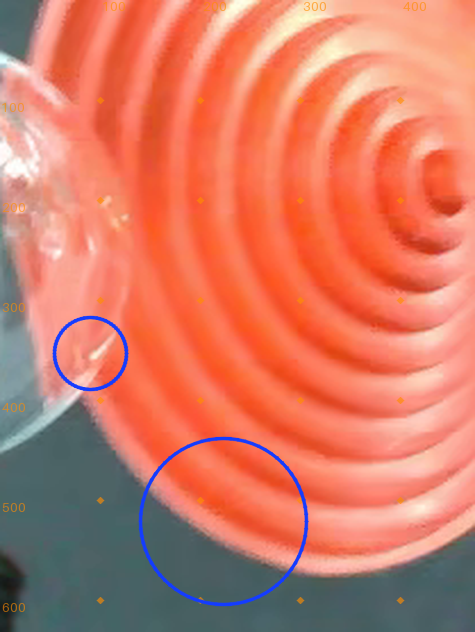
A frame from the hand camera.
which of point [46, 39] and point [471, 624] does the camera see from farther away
point [471, 624]
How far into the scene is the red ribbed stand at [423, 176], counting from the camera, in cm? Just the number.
20.7
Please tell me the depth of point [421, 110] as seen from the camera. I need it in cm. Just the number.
20.0
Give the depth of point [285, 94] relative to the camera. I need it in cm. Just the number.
20.2
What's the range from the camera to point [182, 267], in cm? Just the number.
20.6
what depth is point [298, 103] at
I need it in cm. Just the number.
20.3
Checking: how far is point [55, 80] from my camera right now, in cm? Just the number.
20.1
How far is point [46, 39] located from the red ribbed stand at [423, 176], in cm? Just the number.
5.8
